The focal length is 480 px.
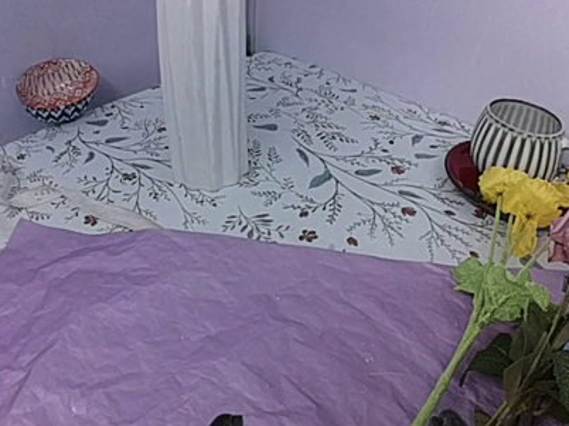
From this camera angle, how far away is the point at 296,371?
31.2cm

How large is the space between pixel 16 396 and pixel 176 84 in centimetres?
28.6

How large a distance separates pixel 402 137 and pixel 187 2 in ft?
1.052

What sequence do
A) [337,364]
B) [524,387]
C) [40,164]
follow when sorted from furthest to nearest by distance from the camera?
[40,164] > [337,364] > [524,387]

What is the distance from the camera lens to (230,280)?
372mm

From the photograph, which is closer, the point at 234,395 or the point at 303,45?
the point at 234,395

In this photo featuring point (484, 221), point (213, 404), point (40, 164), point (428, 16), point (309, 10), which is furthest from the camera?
point (309, 10)

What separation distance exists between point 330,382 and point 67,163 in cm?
39.0

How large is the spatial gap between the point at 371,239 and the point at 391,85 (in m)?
0.339

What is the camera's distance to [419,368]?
311 mm

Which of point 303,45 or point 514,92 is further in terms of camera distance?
point 303,45

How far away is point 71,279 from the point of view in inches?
14.53

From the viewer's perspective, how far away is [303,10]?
728mm

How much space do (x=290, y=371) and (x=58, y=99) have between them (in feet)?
1.610

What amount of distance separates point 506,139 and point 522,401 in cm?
26.8

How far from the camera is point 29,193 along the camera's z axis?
18.52 inches

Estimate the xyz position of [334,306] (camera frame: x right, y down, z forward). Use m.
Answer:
(0.037, 0.071, 0.359)

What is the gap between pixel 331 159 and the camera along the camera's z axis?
20.93 inches

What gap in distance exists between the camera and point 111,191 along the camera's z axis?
18.75 inches

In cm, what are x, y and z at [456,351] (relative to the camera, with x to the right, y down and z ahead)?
(11.2, 9.3, 29.6)

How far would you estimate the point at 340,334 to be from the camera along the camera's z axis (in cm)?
33.7

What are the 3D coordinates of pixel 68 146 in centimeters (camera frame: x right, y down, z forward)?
(-26.7, -7.9, 55.2)

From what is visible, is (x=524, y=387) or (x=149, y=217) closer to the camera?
(x=524, y=387)
